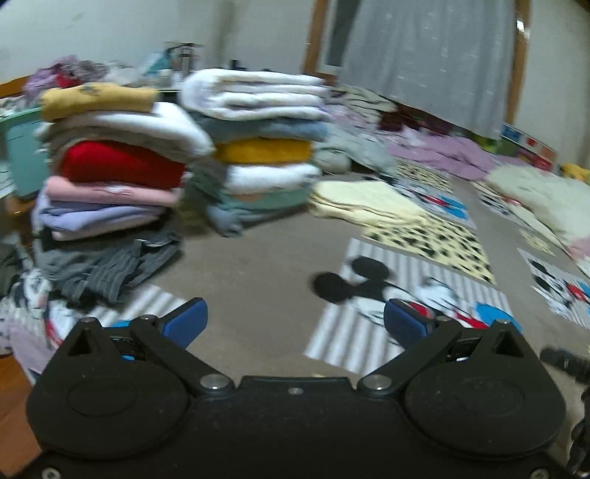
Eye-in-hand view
<question>Which lies at a shorter distance from the camera: the brown cartoon-print blanket located at (257, 279) or the loose dark striped garment located at (107, 265)?</question>
<answer>the loose dark striped garment</answer>
<question>If you measured from the camera, would the spot at pixel (280, 39) or the spot at pixel (190, 319) be closer?</question>
<answer>the spot at pixel (190, 319)</answer>
<question>How far is the spot at pixel (198, 455) from me, looking through this camera (inches)?</question>
<answer>1.4 inches</answer>
<question>How far is the spot at pixel (110, 380) from me, looking through this camera (inches)?</question>
<answer>2.0 inches</answer>
<question>Tell me the depth offset from the spot at pixel (136, 282) to the spot at pixel (299, 53). Report lengths in inches.</question>
<answer>53.1 inches</answer>
<question>Depth to the spot at pixel (103, 308), please. Report lengths in inches.</question>
<answer>11.0 inches</answer>
